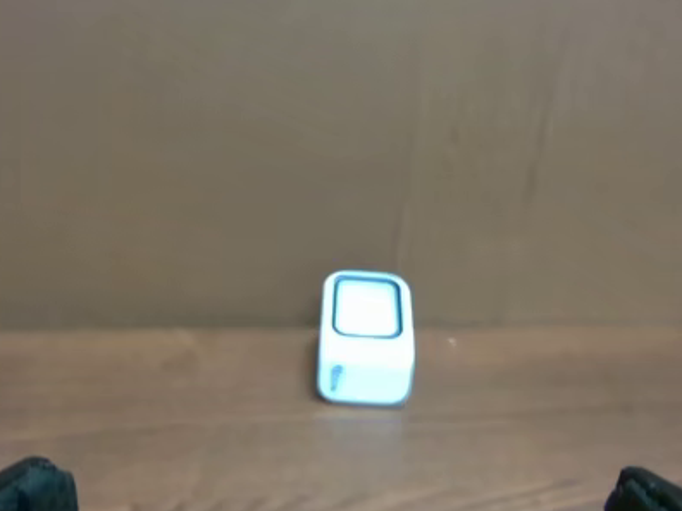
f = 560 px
Which direction and how far sideways to align the fingertips with the white barcode scanner? Roughly is fine.
=> 3 centimetres right, more or less.
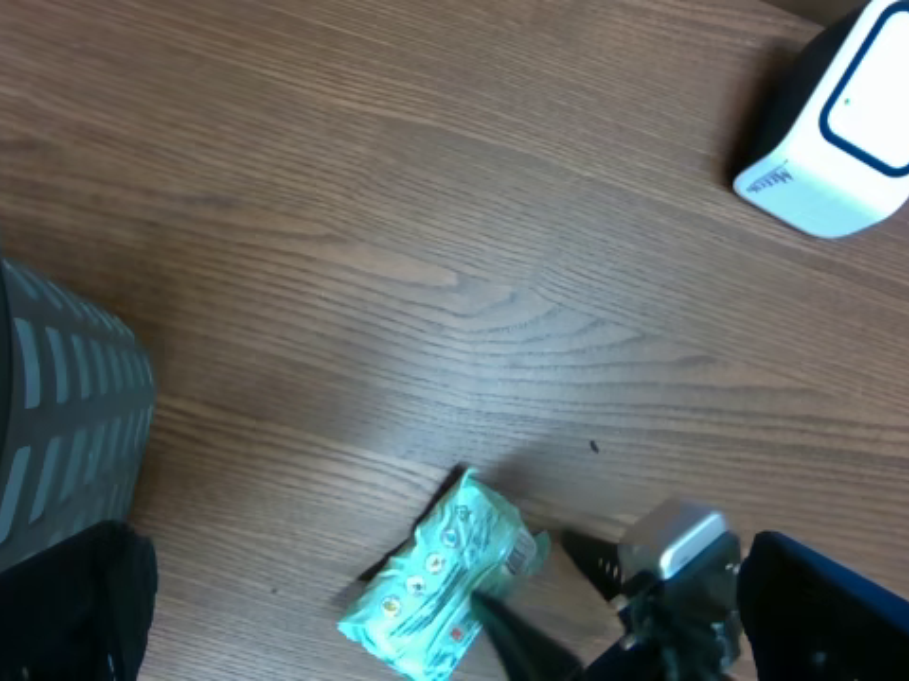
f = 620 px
Which direction and how far sideways to align the fingertips with the white barcode scanner? Roughly is fine.
=> 26 centimetres right, more or less.
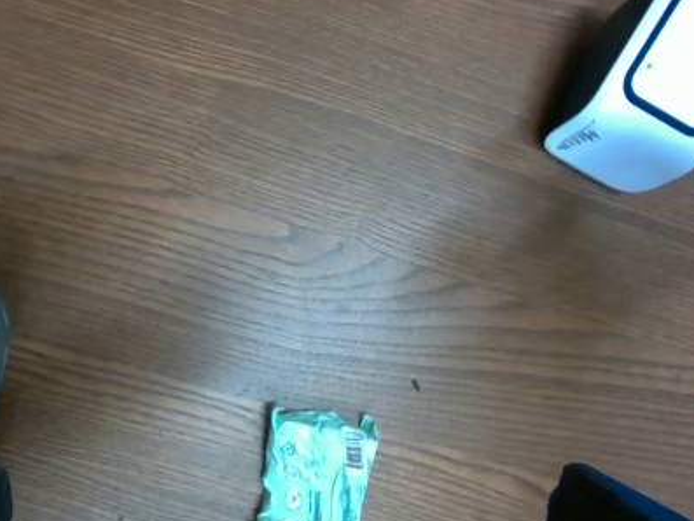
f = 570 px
Which direction and how far sideways to align the fingertips with the teal packet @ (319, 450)? Roughly is fine.
=> 3 centimetres right, more or less.
